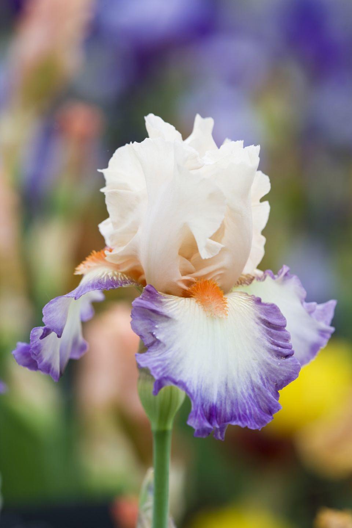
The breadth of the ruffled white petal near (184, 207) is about 6.6 centimeters.
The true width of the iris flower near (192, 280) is 12.8 centimeters.
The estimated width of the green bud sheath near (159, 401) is 1.7 centimeters.
